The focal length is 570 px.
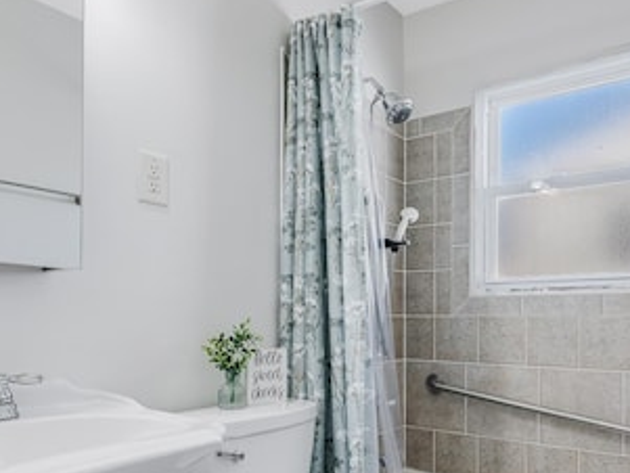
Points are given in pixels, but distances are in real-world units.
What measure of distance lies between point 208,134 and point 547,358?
143cm

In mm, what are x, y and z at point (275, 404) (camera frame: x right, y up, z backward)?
(-106, -475, -1555)

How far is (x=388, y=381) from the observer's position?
5.91 feet

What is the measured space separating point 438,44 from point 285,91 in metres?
0.91

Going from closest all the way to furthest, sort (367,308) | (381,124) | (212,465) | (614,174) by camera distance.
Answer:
(212,465) → (367,308) → (614,174) → (381,124)

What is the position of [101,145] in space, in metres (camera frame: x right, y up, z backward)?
(-0.51, 0.21, -1.48)

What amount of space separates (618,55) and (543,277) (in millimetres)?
833

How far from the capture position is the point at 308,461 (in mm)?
1528

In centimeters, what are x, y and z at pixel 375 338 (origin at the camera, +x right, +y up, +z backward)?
(19, -32, -174)

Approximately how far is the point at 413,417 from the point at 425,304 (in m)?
0.50

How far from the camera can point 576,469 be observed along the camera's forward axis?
191cm

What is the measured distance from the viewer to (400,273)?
2526mm

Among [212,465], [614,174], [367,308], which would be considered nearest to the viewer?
[212,465]

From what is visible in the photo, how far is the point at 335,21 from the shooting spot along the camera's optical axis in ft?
6.24

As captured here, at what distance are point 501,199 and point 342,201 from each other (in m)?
0.89

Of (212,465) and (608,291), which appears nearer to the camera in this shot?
(212,465)

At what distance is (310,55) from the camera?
6.37 ft

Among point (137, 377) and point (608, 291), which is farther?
point (608, 291)

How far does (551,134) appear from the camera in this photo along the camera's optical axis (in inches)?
88.3

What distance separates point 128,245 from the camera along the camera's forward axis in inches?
59.0

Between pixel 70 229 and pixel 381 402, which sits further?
pixel 381 402

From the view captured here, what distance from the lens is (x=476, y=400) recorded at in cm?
221

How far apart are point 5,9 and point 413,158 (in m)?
1.64
